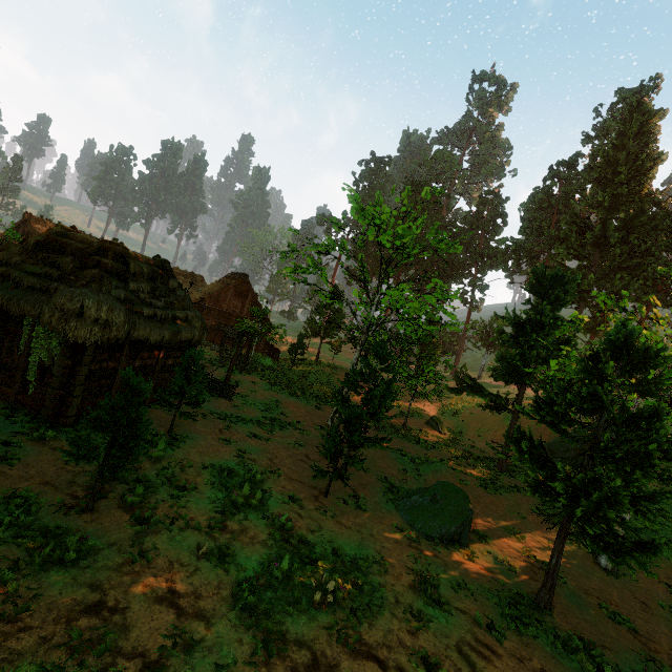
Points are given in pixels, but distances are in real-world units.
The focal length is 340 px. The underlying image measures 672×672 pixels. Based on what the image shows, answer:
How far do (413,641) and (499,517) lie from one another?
9.42 meters

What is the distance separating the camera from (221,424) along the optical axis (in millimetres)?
16516

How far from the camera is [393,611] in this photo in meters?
8.27

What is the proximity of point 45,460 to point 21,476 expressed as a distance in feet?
2.94

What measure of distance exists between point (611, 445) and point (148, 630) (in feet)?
37.6

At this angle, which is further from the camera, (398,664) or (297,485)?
(297,485)

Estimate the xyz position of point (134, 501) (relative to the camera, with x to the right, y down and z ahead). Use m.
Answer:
(-5.43, 4.46, 9.07)

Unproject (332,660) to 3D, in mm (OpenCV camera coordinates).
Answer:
(-72, 6396, 6613)

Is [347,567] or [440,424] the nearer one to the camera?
[347,567]

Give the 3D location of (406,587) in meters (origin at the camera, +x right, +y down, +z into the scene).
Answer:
(1.95, 6.93, 9.27)

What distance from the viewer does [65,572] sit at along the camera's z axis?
6.70 metres

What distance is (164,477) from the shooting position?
10.7 m

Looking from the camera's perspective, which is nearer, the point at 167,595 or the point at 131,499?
the point at 167,595

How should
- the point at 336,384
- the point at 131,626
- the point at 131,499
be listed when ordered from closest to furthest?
the point at 131,626 → the point at 131,499 → the point at 336,384

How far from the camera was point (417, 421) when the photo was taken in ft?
90.3

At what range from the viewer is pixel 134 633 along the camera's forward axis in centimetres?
603

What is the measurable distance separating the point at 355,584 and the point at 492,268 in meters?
49.1

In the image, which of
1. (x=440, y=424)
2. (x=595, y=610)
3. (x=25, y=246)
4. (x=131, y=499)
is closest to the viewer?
(x=131, y=499)

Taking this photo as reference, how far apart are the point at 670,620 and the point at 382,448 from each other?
11.1 m

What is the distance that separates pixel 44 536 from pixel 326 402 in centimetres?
1888

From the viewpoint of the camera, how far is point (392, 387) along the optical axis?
1559cm

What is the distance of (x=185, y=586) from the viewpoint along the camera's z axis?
725 centimetres

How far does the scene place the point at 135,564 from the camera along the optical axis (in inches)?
291
